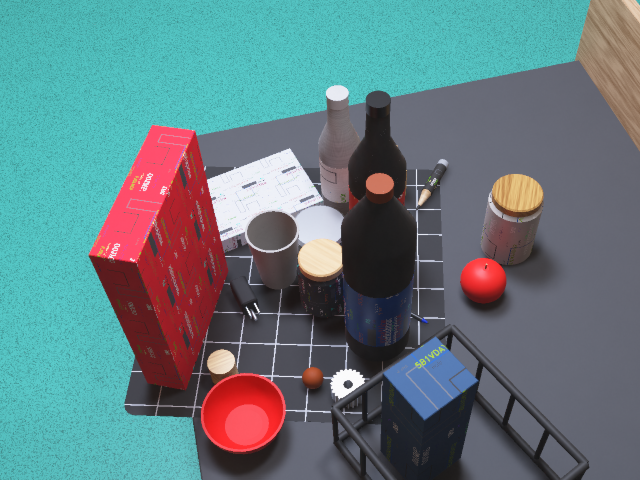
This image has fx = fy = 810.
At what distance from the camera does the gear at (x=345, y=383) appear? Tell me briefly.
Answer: The gear at (x=345, y=383) sits about 1.049 m away.
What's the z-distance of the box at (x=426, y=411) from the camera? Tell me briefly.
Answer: It's 0.817 m away.
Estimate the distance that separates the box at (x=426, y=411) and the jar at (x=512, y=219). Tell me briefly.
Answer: Somewhere around 0.368 m.
